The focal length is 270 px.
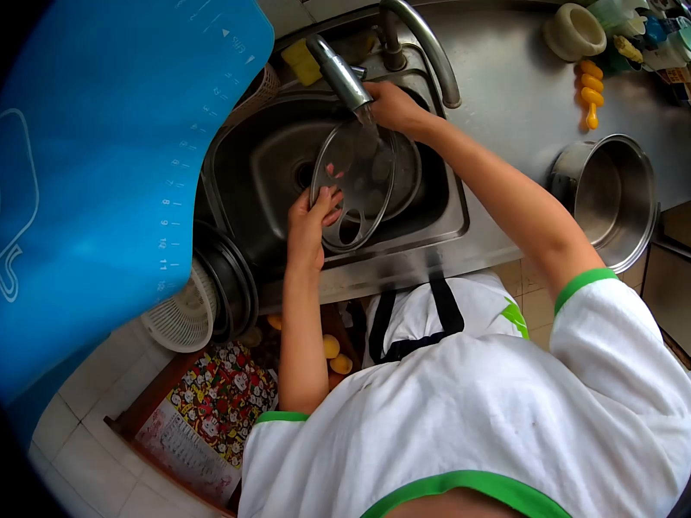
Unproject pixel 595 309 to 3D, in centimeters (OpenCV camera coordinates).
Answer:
(19.4, 4.3, 13.6)

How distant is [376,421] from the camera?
0.185 metres

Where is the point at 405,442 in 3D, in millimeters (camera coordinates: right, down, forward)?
(41, 140, 163)

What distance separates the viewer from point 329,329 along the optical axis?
76.2 centimetres

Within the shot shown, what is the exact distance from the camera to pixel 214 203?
57.0 cm

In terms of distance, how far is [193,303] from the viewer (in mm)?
556

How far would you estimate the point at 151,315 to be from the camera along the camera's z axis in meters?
0.536

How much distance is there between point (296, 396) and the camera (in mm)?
327

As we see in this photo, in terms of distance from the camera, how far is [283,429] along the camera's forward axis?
25.8cm

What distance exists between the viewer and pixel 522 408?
5.14 inches

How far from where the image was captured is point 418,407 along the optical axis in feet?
0.591

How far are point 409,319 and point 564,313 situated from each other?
0.790ft

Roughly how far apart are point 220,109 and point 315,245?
10.13 inches

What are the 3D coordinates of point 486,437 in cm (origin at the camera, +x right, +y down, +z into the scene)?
(9.2, 12.5, 13.2)

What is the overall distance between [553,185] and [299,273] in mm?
403

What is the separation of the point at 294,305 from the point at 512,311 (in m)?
0.333
